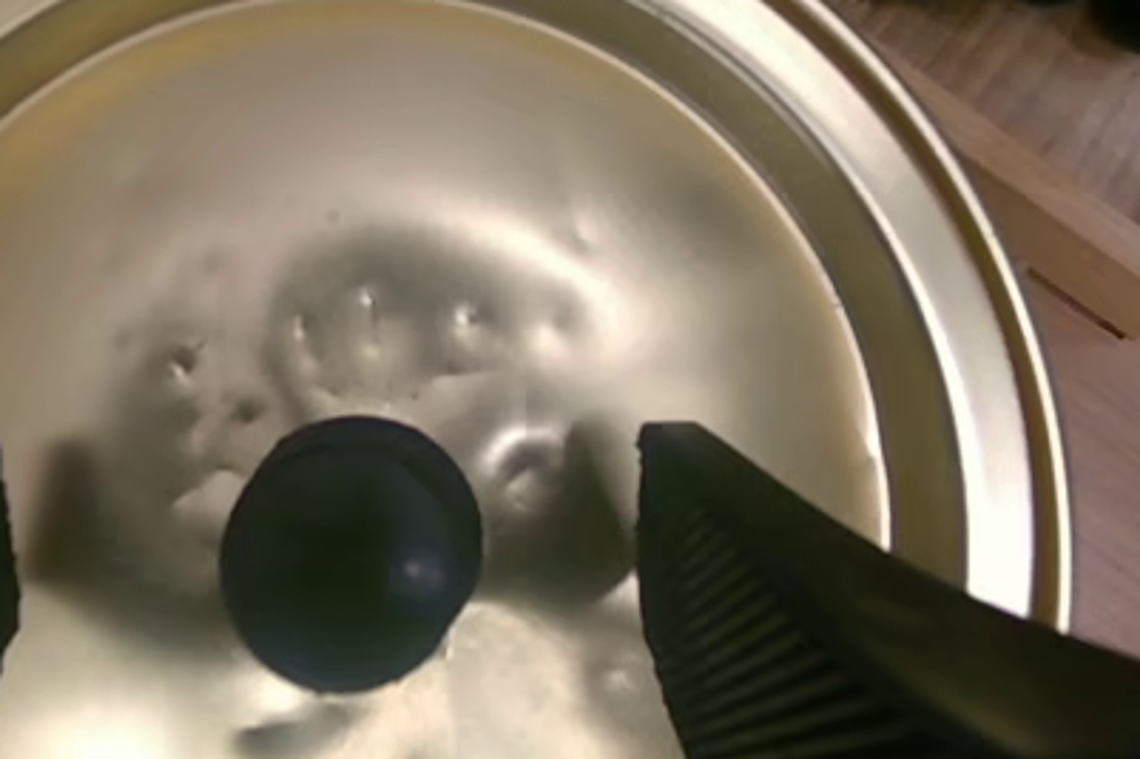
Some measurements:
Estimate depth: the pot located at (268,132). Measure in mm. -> It's 136 mm away.
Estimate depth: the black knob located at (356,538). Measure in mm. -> It's 102 mm away.
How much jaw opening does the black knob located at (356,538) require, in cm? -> Looks like 2.3 cm.
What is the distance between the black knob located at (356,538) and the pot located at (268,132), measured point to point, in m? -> About 0.054 m, straight-line.
